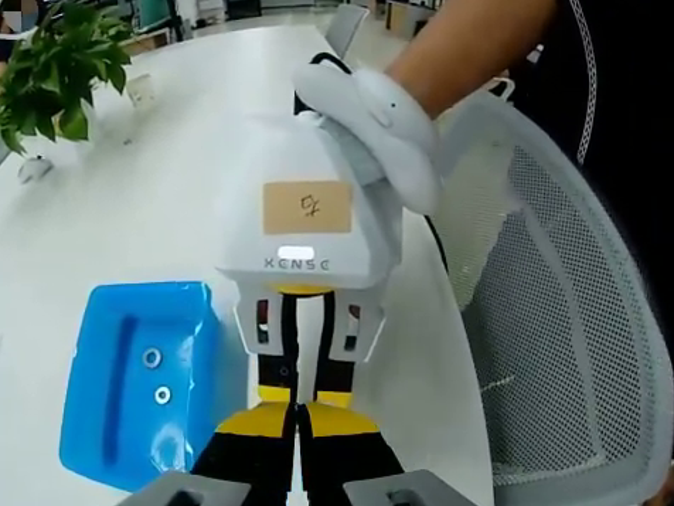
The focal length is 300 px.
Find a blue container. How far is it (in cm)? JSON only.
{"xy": [142, 415], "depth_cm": 21.3}
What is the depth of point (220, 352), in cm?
25.1
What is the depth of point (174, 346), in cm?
25.2
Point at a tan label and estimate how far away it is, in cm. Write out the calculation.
Location: (296, 206)
Edges: (263, 208), (349, 206)
Size in the image = √((349 − 263)² + (208 − 206)²) = 86 px
Real size ≈ 2.5 cm
Distance from the camera = focal length × real size ÷ size in the image = 300 × 2.5 ÷ 86 = 8.7 cm
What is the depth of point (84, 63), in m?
0.331
